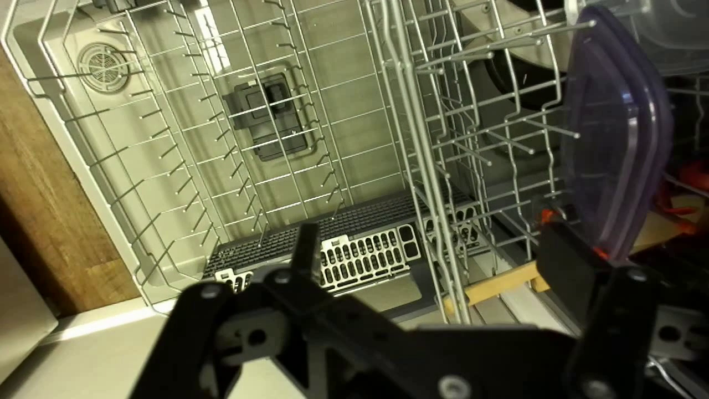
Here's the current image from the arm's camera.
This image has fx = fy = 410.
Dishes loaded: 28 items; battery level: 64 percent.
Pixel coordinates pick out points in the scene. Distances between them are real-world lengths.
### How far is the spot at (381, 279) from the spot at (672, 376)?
360 millimeters

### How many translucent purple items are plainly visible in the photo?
One translucent purple item is plainly visible.

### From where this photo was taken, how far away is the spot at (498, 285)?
469 millimeters

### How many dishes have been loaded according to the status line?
28 items.

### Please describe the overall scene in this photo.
The photo looks down into an open dishwasher with wire racks, seen past the dark parts of a gripper. The rack on the left is largely empty, while several items are loaded on the right. A patch of wooden surface is visible at the left edge.

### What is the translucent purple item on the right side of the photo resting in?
The translucent purple item is resting in a wire dishwasher rack.

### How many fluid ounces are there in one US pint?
There are 16 US fluid ounces in one US pint.

